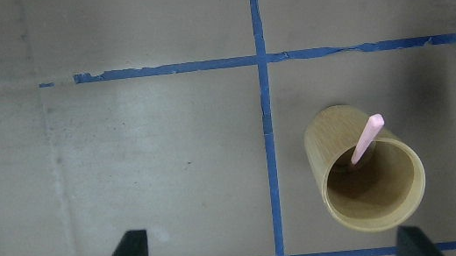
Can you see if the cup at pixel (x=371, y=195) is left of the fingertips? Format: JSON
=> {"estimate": false}
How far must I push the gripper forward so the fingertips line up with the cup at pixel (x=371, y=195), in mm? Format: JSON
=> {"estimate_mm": 218}
